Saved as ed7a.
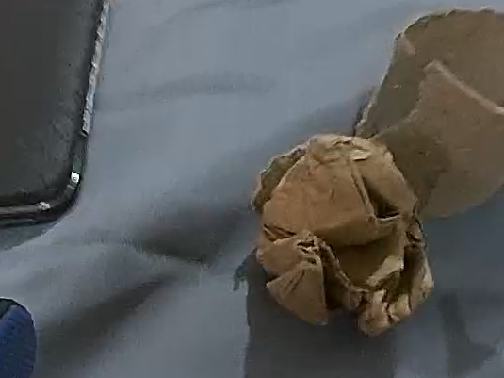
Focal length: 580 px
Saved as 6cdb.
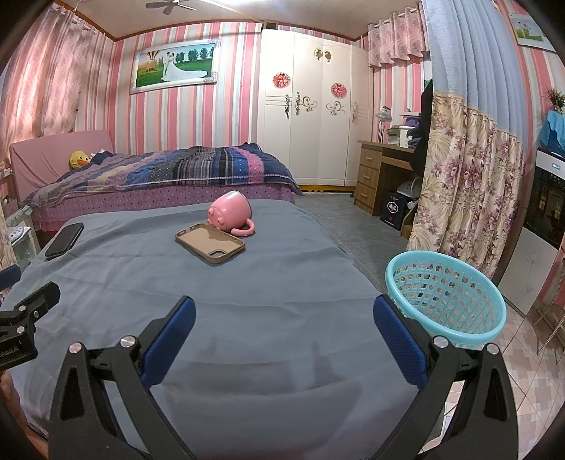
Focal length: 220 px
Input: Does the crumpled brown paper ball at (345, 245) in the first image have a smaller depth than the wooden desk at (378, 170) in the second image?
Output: yes
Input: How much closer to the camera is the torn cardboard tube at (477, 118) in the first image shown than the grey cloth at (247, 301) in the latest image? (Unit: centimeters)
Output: 13.3
